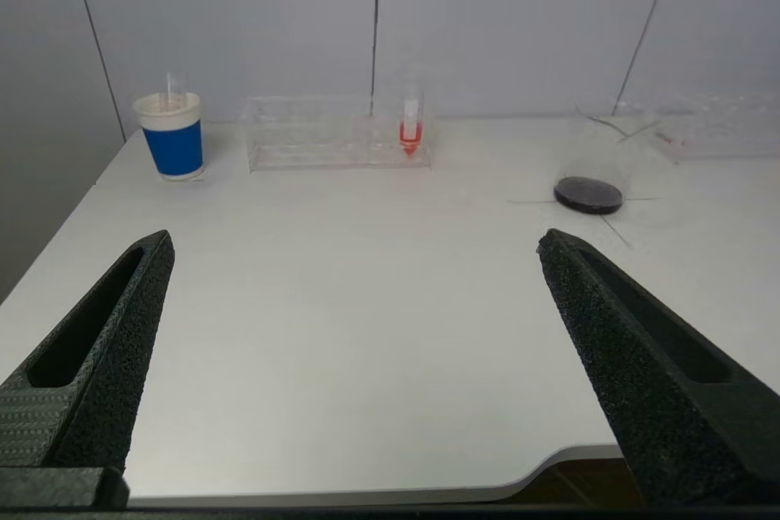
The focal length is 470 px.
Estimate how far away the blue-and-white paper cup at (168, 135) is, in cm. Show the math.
Physical size ≈ 6.4 cm
Edge pixels: (146, 137), (200, 134)
Size in the image = √((200 - 146)² + (137 - 134)²) = 54 px
Depth = focal length × physical size / size in the image = 470 × 6.4 / 54 = 55.7 cm
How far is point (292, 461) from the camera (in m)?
0.294
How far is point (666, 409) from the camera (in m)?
0.075
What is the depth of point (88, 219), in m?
0.531
